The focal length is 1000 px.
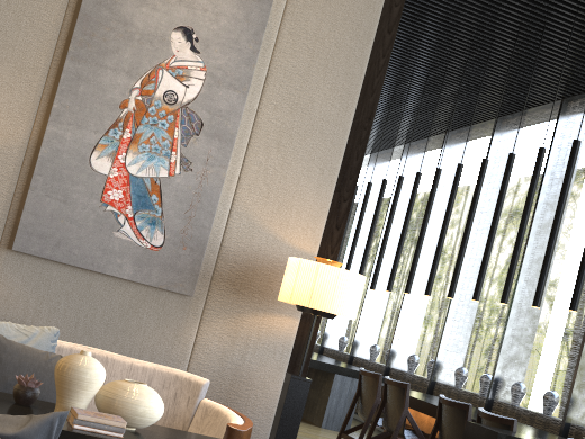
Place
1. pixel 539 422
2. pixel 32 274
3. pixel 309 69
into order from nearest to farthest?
pixel 32 274
pixel 309 69
pixel 539 422

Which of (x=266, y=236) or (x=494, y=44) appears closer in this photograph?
(x=266, y=236)

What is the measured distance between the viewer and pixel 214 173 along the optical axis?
481cm

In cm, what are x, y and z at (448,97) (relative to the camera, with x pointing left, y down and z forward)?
(-177, -138, 1131)

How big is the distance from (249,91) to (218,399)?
1.49 meters

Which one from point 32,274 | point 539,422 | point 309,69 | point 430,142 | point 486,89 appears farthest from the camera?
point 430,142

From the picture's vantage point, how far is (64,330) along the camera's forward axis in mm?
4647

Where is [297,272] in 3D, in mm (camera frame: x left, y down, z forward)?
(-24, 243, 4520)

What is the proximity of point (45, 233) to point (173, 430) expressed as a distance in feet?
4.22

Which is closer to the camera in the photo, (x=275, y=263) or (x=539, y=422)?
(x=275, y=263)

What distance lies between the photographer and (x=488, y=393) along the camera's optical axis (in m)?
9.83

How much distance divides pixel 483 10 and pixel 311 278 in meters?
4.57

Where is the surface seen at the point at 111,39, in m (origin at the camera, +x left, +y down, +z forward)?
(0.82, -0.82, 4.71)

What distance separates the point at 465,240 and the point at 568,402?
1.67m

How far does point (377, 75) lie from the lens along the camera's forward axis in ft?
16.6

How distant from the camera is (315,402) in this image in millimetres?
11160

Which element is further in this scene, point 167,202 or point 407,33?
point 407,33

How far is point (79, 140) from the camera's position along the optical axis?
4658mm

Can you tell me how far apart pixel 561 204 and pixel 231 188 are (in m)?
3.19

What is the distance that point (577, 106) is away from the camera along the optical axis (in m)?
10.2

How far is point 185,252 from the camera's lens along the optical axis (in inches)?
187

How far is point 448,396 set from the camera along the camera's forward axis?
1085 cm

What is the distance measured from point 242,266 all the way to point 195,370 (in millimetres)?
551
